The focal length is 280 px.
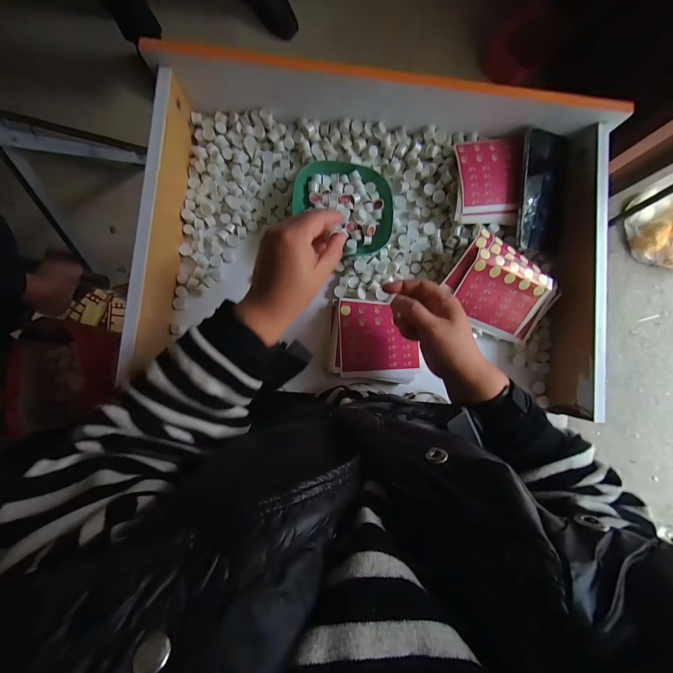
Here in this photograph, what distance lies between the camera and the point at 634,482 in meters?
1.057

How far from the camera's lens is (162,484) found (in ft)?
0.705

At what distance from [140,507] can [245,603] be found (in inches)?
4.82

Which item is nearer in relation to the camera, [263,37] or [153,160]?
[153,160]

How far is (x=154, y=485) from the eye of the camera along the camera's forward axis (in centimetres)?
21.2

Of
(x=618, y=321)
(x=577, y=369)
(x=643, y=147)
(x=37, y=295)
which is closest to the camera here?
(x=577, y=369)

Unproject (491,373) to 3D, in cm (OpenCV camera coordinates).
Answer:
(15.8, 3.8, 29.0)

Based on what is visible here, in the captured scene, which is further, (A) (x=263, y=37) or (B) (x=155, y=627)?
(A) (x=263, y=37)

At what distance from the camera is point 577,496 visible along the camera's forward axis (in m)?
0.258

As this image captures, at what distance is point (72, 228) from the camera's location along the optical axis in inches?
27.96

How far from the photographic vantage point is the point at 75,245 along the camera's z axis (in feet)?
2.389

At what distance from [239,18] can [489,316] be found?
1.261 meters

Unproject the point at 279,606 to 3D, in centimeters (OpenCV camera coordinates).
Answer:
(-2.4, 11.7, 12.3)

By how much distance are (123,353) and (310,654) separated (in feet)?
1.068

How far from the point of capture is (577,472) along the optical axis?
270 millimetres

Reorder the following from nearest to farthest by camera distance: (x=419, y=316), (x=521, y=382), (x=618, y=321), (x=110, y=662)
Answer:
1. (x=110, y=662)
2. (x=419, y=316)
3. (x=521, y=382)
4. (x=618, y=321)

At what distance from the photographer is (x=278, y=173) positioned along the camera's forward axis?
1.378 ft

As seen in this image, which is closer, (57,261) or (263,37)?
(57,261)

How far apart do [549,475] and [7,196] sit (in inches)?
56.42

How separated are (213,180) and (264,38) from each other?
91.8 cm

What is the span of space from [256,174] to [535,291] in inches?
16.81

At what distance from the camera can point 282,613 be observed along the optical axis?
0.401 feet

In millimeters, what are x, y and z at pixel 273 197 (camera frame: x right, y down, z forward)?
(-94, -205, 419)
